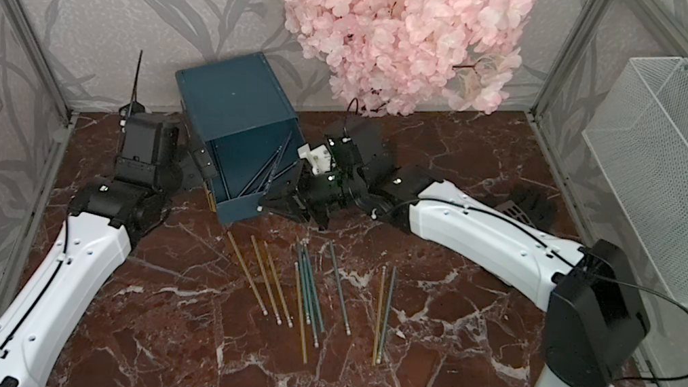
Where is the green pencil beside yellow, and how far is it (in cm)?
(380, 350), 86.0 cm
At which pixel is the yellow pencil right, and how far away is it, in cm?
(384, 269), 96.0 cm
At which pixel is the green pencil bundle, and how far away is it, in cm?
(309, 283), 93.7 cm
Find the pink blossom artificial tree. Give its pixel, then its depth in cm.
(405, 7), 63.5 cm
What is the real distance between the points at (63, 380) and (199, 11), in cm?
74.5
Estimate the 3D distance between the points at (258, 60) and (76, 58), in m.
0.45
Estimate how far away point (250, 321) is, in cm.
89.9
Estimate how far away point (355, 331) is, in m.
0.89
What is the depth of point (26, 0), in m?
1.03
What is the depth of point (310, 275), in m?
0.95
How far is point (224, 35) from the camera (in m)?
1.11
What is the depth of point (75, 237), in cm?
50.8
